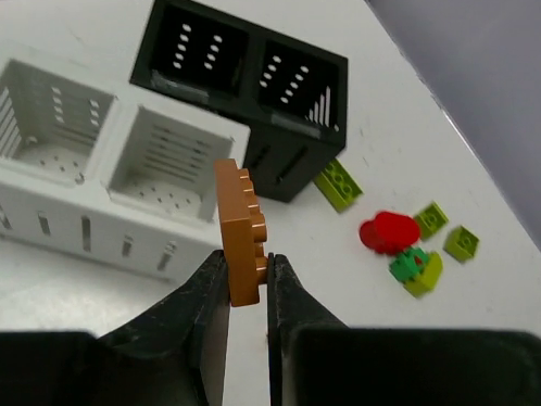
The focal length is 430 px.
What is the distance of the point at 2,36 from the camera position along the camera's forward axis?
17.36 inches

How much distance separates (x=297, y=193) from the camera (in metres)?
0.461

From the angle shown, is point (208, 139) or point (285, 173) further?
point (285, 173)

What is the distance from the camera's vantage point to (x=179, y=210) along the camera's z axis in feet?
1.364

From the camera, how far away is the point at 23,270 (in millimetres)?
362

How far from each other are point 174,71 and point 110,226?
0.207m

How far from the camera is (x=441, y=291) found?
0.515 metres

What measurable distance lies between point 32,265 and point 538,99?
0.651 meters

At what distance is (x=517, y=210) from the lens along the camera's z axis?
66.1 cm

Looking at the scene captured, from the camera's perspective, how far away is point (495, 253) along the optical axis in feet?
1.880

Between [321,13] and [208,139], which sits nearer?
[208,139]

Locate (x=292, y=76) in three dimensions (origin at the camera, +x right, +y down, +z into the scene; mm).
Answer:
(22, -128, 434)

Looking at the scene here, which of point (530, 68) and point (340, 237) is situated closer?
point (340, 237)

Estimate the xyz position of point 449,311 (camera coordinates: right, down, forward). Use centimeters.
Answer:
(21.4, 13.0, 50.8)

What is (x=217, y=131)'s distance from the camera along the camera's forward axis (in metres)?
0.335

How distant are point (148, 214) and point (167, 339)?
0.225 meters

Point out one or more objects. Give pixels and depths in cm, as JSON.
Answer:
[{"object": "orange-brown brick", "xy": [241, 230], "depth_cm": 13.2}, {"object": "white bin", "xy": [67, 227], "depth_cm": 31.1}]

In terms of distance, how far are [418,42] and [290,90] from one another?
366 mm
